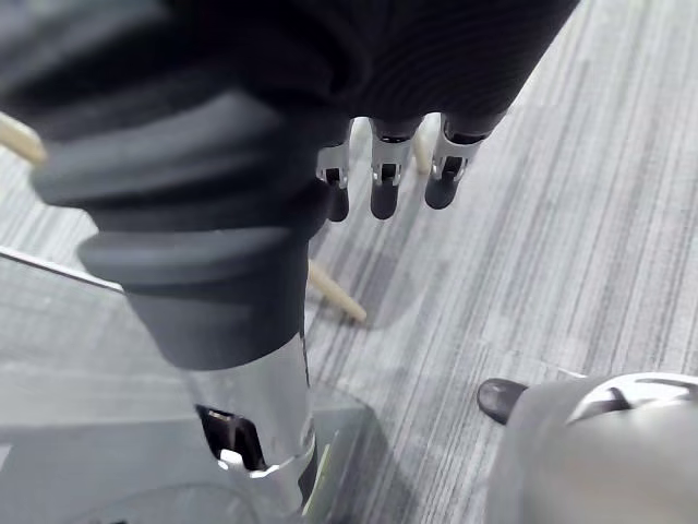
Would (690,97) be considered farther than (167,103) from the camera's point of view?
Yes

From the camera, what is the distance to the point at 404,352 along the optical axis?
0.612 meters

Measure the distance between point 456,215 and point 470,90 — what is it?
628 millimetres

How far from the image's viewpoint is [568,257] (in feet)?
1.844

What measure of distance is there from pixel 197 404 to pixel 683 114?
0.857m

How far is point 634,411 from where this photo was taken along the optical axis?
6.83 inches

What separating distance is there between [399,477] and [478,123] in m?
0.599

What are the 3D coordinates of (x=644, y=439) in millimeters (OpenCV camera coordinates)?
(153, 84, 163)

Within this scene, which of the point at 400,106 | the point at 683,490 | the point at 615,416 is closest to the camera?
the point at 400,106

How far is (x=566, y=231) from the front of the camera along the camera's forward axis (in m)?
0.575

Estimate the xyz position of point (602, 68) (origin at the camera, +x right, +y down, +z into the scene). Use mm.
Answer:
(516, -403, 642)

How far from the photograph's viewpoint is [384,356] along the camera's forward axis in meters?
0.623

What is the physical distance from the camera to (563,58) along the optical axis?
26.74 inches

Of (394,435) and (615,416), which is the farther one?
(394,435)

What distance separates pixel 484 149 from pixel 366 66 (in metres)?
0.729

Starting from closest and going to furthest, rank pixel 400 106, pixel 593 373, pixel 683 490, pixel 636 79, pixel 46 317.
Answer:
pixel 400 106
pixel 683 490
pixel 46 317
pixel 593 373
pixel 636 79

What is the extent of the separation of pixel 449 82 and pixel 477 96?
0.039 feet

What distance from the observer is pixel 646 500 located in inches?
5.91

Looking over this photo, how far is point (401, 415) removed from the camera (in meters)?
0.578

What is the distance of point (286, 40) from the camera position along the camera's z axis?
3.9 centimetres

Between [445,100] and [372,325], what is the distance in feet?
1.957

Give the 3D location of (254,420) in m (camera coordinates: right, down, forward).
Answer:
(-0.016, 0.027, 0.061)
